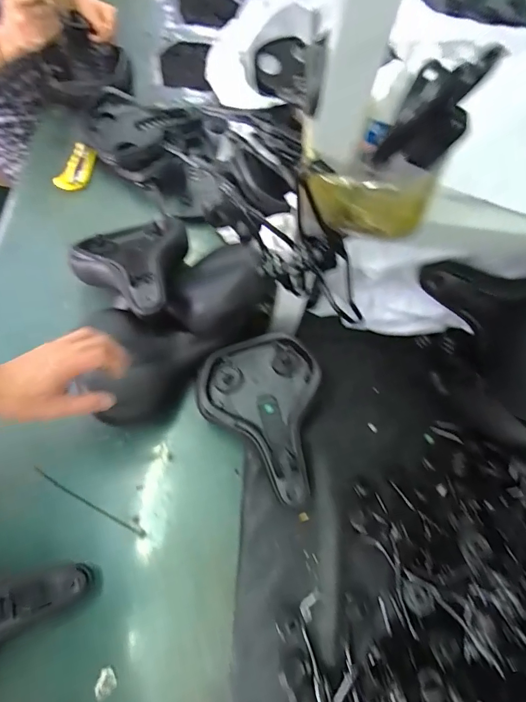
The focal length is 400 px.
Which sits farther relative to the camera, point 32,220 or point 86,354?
point 32,220

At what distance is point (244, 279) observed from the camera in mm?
601

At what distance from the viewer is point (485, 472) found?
56.3 cm

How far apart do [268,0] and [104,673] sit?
3.828 feet

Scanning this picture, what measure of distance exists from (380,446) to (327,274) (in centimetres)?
29.9

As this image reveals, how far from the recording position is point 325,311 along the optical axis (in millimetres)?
715

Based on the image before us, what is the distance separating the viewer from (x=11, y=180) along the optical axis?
39.24 inches

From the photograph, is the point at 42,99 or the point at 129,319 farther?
the point at 42,99

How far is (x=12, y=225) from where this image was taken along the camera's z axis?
79.1 cm

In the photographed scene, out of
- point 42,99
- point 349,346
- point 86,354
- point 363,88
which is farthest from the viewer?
point 42,99

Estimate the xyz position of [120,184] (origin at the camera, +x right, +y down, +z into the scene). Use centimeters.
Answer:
(-27.6, -32.3, 81.9)

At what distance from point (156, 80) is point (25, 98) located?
0.900 feet

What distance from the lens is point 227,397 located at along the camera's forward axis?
597mm

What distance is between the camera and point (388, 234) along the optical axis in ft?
1.34

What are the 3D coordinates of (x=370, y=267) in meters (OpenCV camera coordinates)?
(0.148, -0.112, 0.548)

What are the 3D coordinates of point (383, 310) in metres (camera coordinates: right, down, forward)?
(0.193, -0.063, 0.636)

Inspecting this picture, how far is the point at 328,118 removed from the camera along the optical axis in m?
0.36

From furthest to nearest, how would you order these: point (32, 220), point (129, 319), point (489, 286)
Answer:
point (32, 220)
point (129, 319)
point (489, 286)

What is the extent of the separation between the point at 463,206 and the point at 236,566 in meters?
0.54

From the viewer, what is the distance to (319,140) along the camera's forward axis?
37.2 cm

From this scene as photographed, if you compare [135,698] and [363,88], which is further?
[135,698]

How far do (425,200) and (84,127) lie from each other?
75.6cm

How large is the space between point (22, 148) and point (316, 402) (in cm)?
87.1
